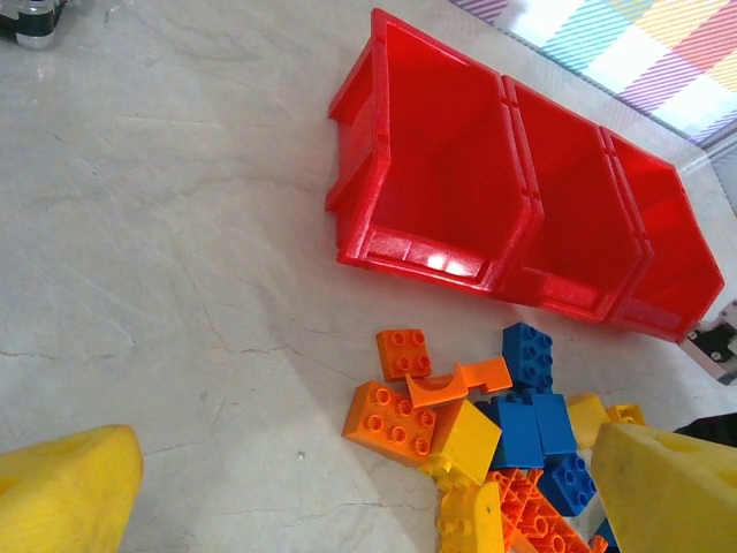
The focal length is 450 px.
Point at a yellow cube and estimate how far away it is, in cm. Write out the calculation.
Pixel: (464, 438)
Opposite edges: (448, 490), (473, 406)
Span in pixels = sqrt((473 - 448)^2 + (490 - 406)^2) = 88 px
True span: about 5.1 cm
Distance = focal length * true span / span in pixels = 450 * 5.1 / 88 = 26.1 cm
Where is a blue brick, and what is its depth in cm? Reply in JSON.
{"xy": [567, 486], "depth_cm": 29.7}
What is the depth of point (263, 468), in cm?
23.2
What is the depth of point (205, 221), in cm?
27.3
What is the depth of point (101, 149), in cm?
26.1
